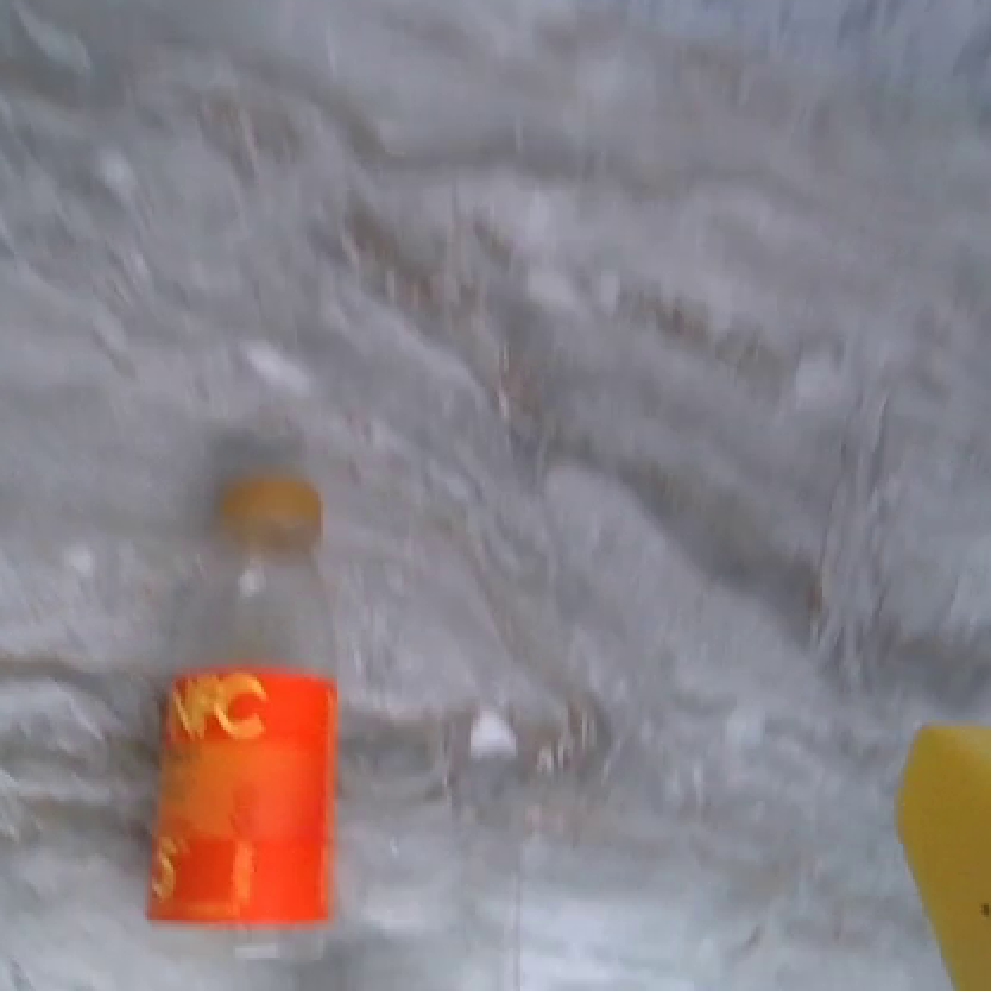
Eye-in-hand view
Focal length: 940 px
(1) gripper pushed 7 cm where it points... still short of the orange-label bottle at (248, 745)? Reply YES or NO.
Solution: YES
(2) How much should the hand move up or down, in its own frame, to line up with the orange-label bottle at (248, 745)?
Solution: down by 14.6 cm
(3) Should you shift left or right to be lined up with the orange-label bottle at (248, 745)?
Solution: left
